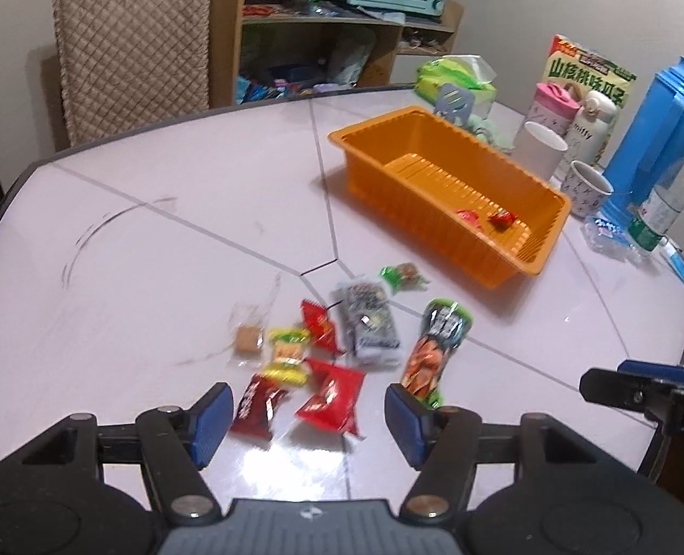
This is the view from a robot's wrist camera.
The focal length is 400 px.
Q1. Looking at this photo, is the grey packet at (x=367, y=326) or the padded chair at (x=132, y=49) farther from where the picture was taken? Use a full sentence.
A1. For the grey packet at (x=367, y=326) versus the padded chair at (x=132, y=49), the deeper object is the padded chair.

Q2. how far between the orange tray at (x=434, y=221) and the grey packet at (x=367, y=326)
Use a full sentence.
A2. From the orange tray at (x=434, y=221) to the grey packet at (x=367, y=326) it is 16 centimeters.

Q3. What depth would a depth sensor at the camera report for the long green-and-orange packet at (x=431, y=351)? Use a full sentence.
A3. In this image, the depth of the long green-and-orange packet at (x=431, y=351) is roughly 32 centimeters.

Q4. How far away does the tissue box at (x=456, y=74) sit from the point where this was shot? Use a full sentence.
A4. The estimated depth of the tissue box at (x=456, y=74) from the camera is 70 centimeters.

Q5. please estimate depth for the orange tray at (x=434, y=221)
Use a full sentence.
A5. As far as I can tell, the orange tray at (x=434, y=221) is 42 centimeters from the camera.

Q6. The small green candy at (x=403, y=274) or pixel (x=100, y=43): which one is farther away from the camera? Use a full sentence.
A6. Between pixel (x=100, y=43) and the small green candy at (x=403, y=274), the one that lies farther from the camera is pixel (x=100, y=43).

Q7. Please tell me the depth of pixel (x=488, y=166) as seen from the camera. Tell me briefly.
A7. The camera is separated from pixel (x=488, y=166) by 53 centimeters.

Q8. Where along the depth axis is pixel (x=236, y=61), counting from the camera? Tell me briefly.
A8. Pixel (x=236, y=61) appears at a camera distance of 93 centimeters.

